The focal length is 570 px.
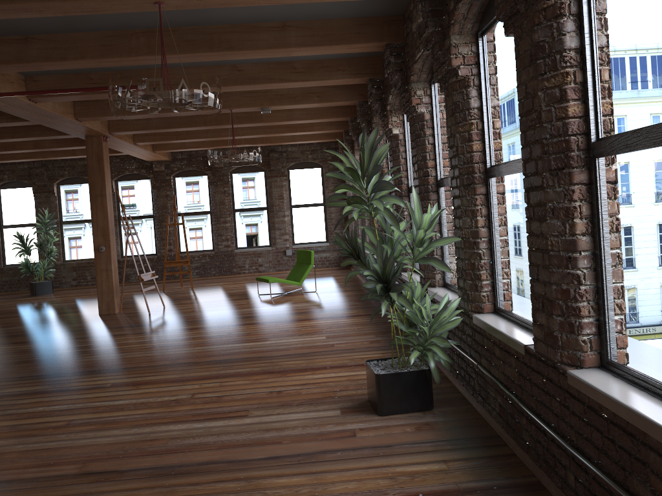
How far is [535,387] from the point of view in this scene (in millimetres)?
3061

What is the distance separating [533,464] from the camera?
3.15m

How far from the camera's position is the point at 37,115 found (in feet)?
25.5

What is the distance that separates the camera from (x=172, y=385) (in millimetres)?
5280

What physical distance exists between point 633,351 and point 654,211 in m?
0.62

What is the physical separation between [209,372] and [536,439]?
346 cm

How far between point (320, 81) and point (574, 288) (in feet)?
16.5

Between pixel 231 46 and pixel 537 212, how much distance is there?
3.74m

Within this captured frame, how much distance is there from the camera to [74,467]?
3.62 metres

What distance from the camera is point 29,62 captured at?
547 centimetres

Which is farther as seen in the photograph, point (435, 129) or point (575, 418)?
point (435, 129)

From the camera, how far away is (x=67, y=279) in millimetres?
14574

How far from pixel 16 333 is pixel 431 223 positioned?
7360mm

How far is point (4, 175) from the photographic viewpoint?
14426mm

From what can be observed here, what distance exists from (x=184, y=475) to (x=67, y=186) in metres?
13.0

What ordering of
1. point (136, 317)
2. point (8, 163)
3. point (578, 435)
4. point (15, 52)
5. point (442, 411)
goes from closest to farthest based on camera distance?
point (578, 435), point (442, 411), point (15, 52), point (136, 317), point (8, 163)

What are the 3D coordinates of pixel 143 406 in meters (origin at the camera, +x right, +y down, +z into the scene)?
(-1.55, 1.53, 4.74)

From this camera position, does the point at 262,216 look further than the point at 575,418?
Yes

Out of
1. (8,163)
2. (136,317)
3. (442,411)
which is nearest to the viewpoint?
(442,411)

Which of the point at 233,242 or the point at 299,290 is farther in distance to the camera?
the point at 233,242

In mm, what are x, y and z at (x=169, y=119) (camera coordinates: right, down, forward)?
(-1305, -826, 4615)

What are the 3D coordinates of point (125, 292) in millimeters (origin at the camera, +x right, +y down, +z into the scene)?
(-4647, 1611, 12924)

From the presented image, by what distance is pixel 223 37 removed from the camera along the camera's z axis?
18.3 ft
